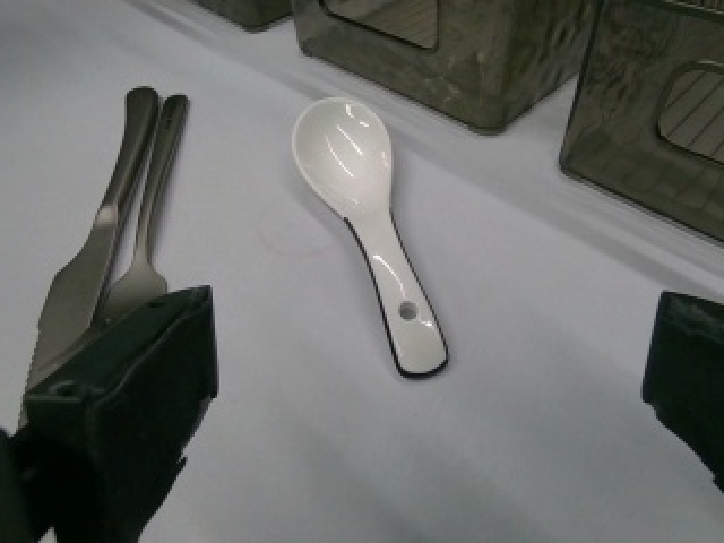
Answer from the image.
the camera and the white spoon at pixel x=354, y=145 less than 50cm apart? yes
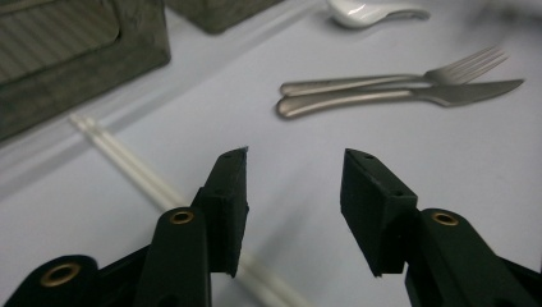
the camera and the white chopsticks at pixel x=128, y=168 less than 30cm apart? yes
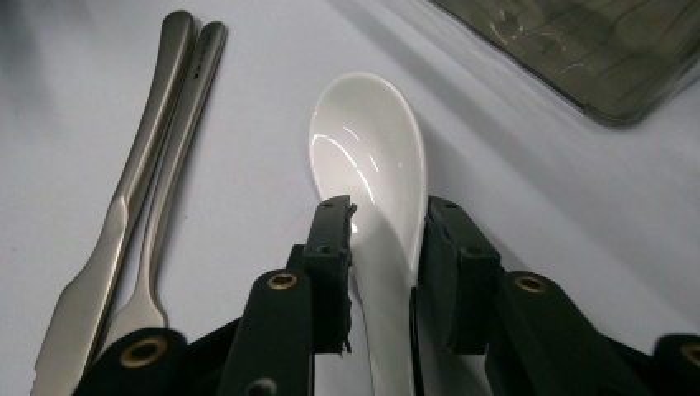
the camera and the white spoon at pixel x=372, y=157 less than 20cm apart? yes
